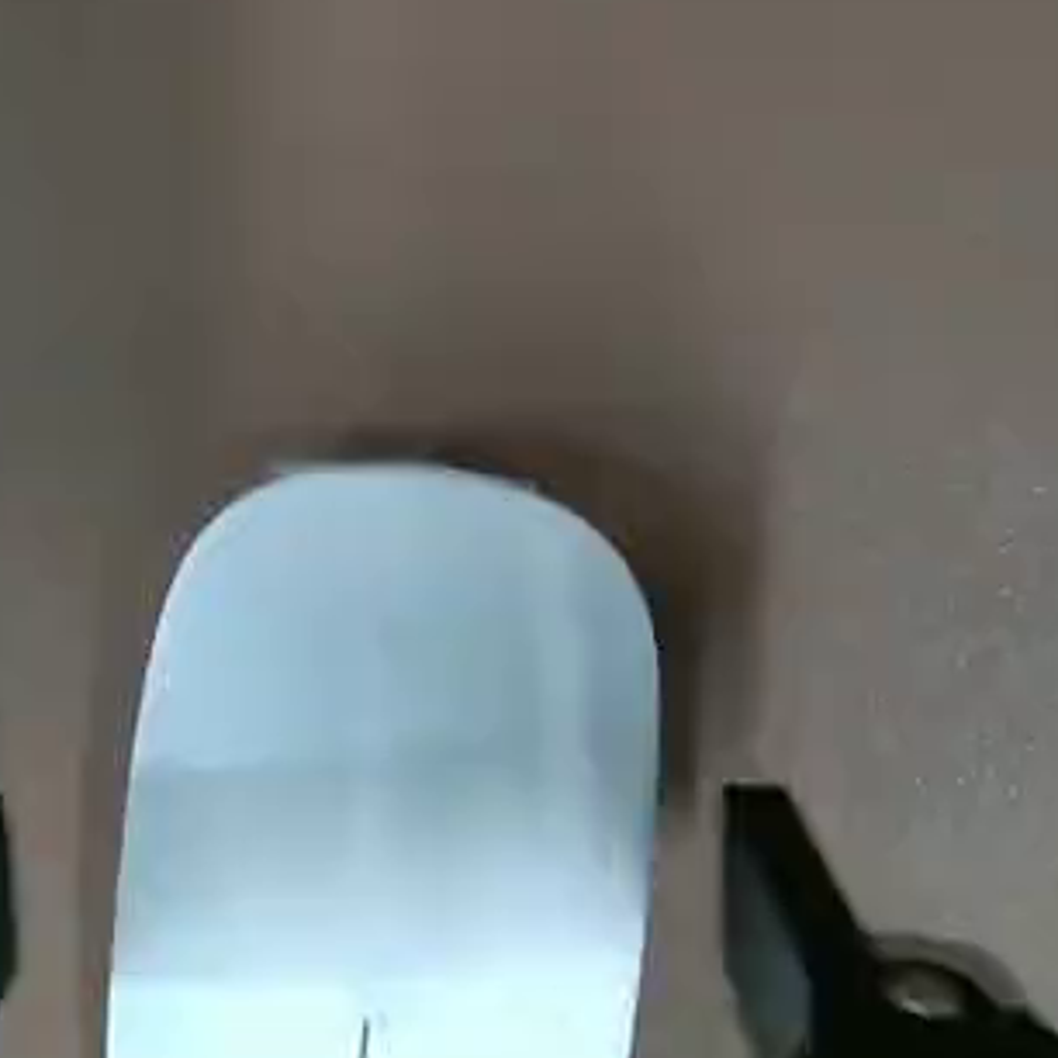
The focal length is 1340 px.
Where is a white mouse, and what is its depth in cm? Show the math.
Pixel: (388, 879)
Opposite edges: (129, 807), (650, 838)
Size in the image = √((650 - 129)² + (838 - 807)²) = 522 px
Physical size ≈ 5.7 cm
Depth = focal length × physical size / size in the image = 1340 × 5.7 / 522 = 14.6 cm
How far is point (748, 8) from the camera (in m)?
0.154
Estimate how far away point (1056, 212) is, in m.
0.155
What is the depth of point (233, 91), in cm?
15.7
